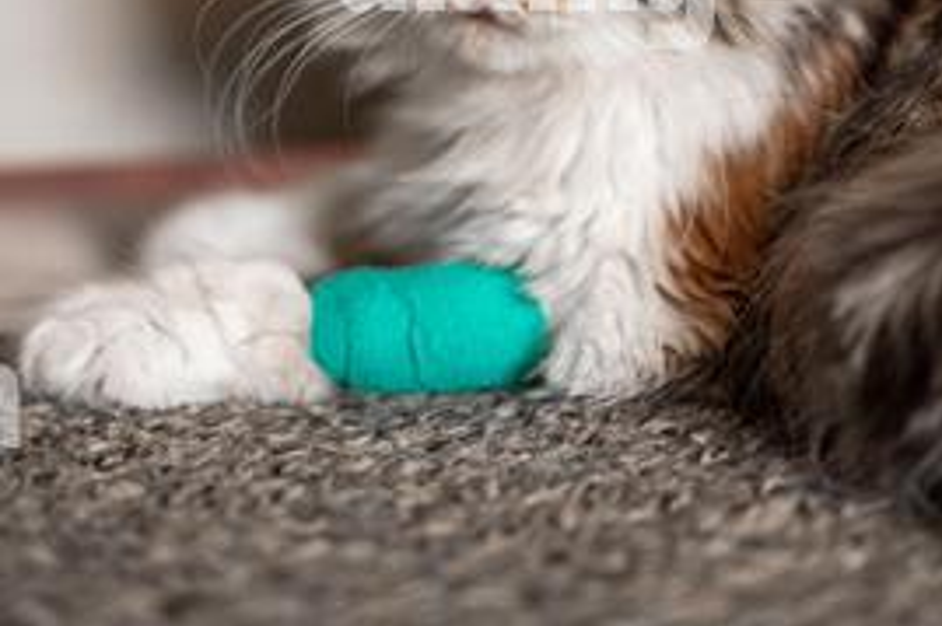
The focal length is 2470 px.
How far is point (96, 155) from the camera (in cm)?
71.3
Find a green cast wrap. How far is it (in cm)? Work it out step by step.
Location: (428, 330)
Edges: (313, 326), (548, 333)
Apparent span = √((548 − 313)² + (333 − 326)²) = 235 px
Real span ≈ 5.2 cm
Distance = focal length × real span ÷ apparent span = 2470 × 5.2 ÷ 235 = 54.7 cm
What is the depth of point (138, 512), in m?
0.48
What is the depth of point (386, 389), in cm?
55.0
